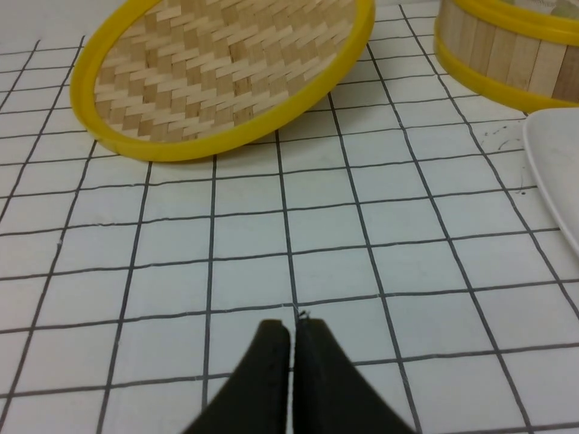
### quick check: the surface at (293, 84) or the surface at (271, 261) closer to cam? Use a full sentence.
Of the surface at (293, 84) and the surface at (271, 261), the camera is closer to the surface at (271, 261).

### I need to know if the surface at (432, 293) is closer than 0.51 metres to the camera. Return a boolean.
True

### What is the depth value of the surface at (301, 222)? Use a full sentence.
Looking through the camera, the surface at (301, 222) is about 0.344 metres away.

